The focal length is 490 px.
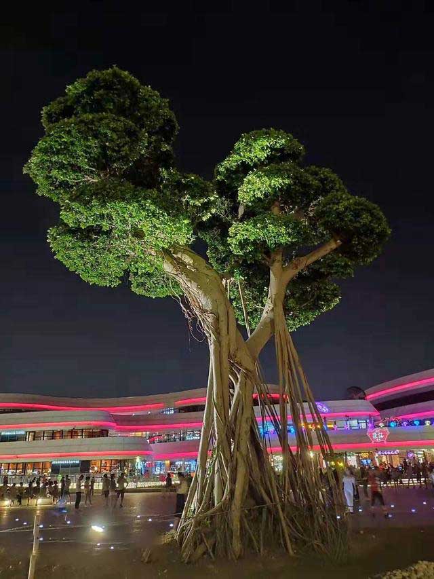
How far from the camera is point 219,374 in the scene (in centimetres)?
962

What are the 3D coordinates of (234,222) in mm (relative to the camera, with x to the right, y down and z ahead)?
(399, -1476, 10844)

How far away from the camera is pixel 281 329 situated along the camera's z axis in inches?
413

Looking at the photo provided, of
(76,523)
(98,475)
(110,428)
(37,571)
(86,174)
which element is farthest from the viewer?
(110,428)

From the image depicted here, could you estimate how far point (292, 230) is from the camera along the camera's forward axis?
32.4 ft

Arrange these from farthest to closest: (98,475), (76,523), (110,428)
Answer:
(110,428), (98,475), (76,523)

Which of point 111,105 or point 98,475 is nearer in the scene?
point 111,105

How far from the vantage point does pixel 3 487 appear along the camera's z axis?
864 inches

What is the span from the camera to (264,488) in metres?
9.27

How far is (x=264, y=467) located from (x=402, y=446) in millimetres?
29638

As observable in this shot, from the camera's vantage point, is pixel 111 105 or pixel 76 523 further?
pixel 76 523

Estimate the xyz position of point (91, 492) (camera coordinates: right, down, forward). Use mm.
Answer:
(-5671, 9141, 22016)

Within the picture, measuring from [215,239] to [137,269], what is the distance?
2261 mm

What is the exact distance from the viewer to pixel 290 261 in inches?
452

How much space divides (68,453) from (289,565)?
104 feet

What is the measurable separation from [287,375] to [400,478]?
19584mm

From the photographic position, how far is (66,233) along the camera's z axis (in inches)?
414

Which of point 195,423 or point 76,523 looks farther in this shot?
point 195,423

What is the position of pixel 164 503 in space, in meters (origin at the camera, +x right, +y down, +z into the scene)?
(-2.15, 8.77, 19.98)

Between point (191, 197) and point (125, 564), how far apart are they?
671 centimetres

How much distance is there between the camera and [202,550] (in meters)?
8.02

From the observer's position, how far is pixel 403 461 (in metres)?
33.7

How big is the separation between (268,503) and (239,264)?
5214mm
